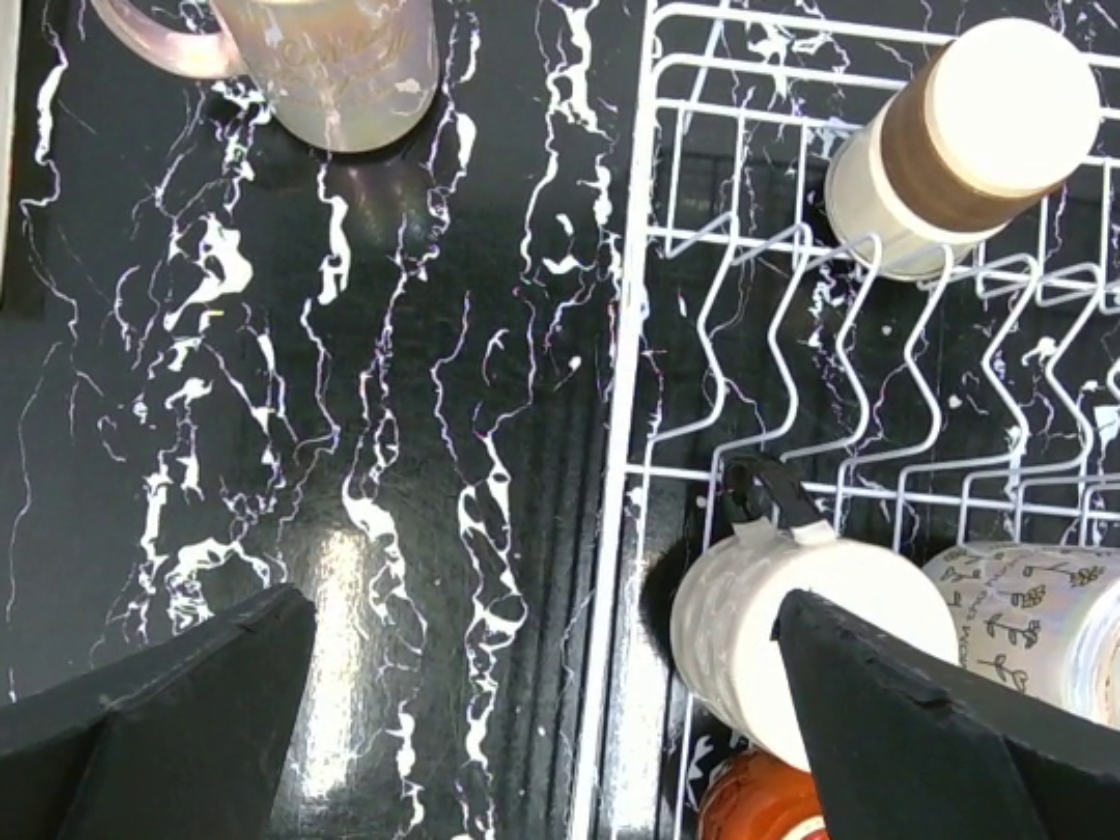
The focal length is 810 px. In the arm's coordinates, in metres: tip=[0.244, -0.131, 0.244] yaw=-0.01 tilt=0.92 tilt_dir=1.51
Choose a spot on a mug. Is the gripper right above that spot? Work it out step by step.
Mug: pixel (345, 71)
Going straight down, the gripper lands at: (522, 573)
Error right in the picture ≈ -0.073 m
Error up in the picture ≈ 0.199 m
Picture right, in the arm's axes = (cos(yaw), sin(yaw)) = (cos(-0.01), sin(-0.01)) = (1.000, -0.010)
Picture up, in the arm's axes = (-sin(yaw), cos(yaw)) = (0.010, 1.000)
Move = error right * picture right + error up * picture up = -0.073 * (1.000, -0.010) + 0.199 * (0.010, 1.000) = (-0.071, 0.200) m
Target = tip + move = (0.244, -0.131) + (-0.071, 0.200) = (0.173, 0.069) m
Length of the move = sqrt((-0.071)^2 + 0.200^2) = 0.212 m
Lined up (within 0.02 m)? 0.212 >= 0.02, so no
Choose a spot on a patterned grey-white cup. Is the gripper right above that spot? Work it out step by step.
Patterned grey-white cup: pixel (1106, 633)
Going straight down, the gripper lands at: (522, 573)
Error right in the picture ≈ 0.182 m
Error up in the picture ≈ -0.014 m
Picture right, in the arm's axes = (cos(yaw), sin(yaw)) = (cos(-0.01), sin(-0.01)) = (1.000, -0.010)
Picture up, in the arm's axes = (-sin(yaw), cos(yaw)) = (0.010, 1.000)
Move = error right * picture right + error up * picture up = 0.182 * (1.000, -0.010) + (-0.014) * (0.010, 1.000) = (0.182, -0.016) m
Target = tip + move = (0.244, -0.131) + (0.182, -0.016) = (0.426, -0.147) m
Length of the move = sqrt(0.182^2 + (-0.016)^2) = 0.183 m
Lined up (within 0.02 m)? 0.183 >= 0.02, so no
